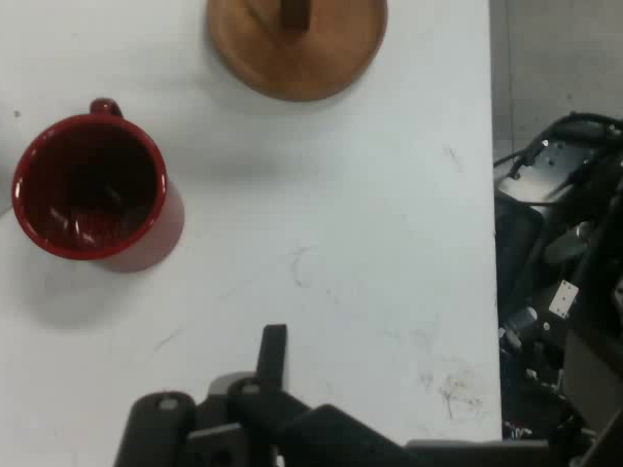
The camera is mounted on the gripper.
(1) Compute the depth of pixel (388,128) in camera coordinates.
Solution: Relative to the camera, pixel (388,128) sits at a depth of 52.5 cm.
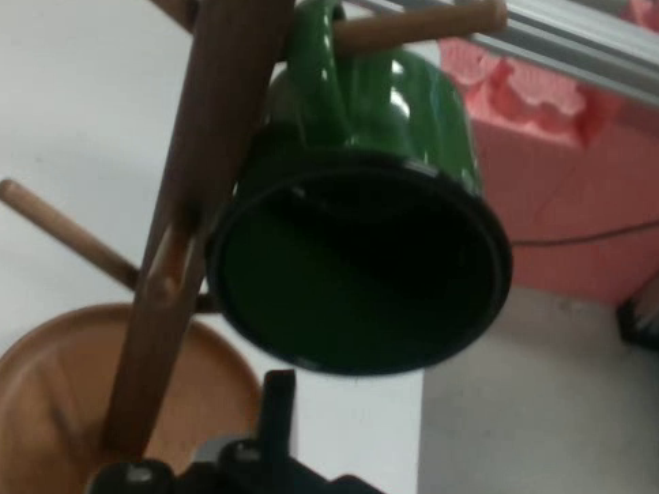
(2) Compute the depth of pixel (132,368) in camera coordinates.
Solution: Relative to the camera, pixel (132,368) sits at a depth of 35.4 cm.
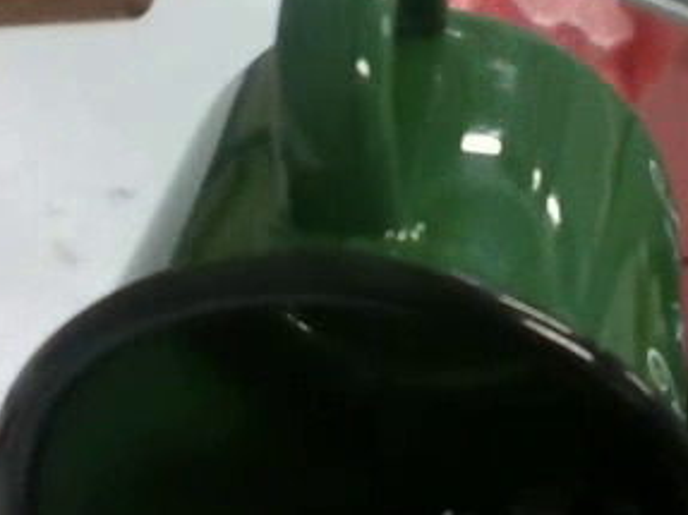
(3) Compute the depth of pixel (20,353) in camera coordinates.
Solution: Relative to the camera, pixel (20,353) sits at a depth of 54.5 cm.
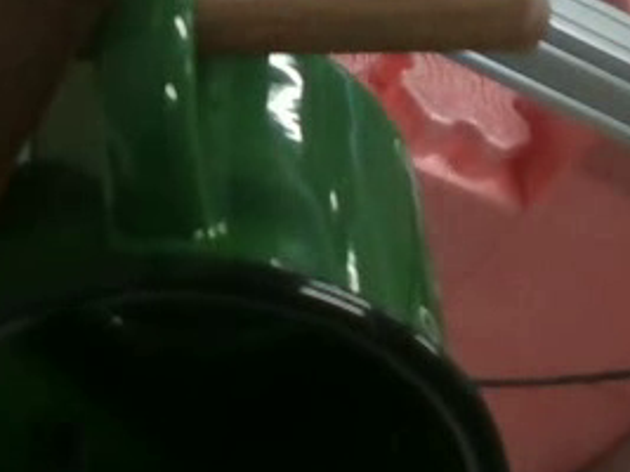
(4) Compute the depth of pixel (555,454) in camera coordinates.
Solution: Relative to the camera, pixel (555,454) sits at a depth of 151.0 cm.
